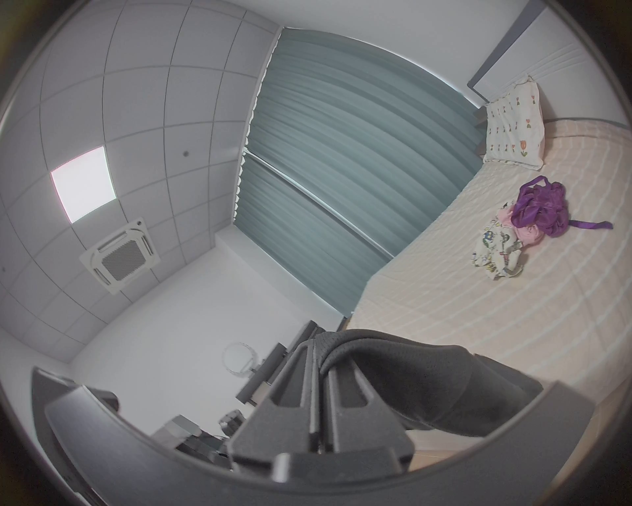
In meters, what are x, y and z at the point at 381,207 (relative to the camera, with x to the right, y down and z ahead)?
(0.731, -0.500, 1.769)

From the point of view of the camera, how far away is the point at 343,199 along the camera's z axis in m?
1.95

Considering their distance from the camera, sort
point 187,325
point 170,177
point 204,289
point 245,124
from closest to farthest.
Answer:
point 170,177, point 245,124, point 187,325, point 204,289

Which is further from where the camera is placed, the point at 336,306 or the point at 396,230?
the point at 336,306

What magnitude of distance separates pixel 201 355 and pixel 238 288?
1282mm

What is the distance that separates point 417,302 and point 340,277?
182.3 cm

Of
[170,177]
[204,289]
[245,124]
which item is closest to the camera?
[170,177]

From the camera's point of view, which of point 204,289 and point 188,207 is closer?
point 188,207

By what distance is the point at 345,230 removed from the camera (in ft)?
7.04

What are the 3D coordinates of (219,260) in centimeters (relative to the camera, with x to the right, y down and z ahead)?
(-185.6, 14.3, 301.9)

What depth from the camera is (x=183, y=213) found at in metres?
2.09

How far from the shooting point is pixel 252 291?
2909mm

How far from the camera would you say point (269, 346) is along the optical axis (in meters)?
2.51

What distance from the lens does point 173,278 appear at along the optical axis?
2.51 meters

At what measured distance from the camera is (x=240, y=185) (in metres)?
2.66

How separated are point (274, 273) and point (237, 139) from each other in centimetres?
226.9

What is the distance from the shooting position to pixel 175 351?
1916 millimetres

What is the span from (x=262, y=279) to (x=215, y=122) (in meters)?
2.46

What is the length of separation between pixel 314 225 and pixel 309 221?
85 millimetres

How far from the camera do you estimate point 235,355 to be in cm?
226.2

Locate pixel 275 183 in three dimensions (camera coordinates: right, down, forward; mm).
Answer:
(-572, -991, 2296)

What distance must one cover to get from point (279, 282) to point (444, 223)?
2.61 meters

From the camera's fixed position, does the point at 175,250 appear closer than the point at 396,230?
No
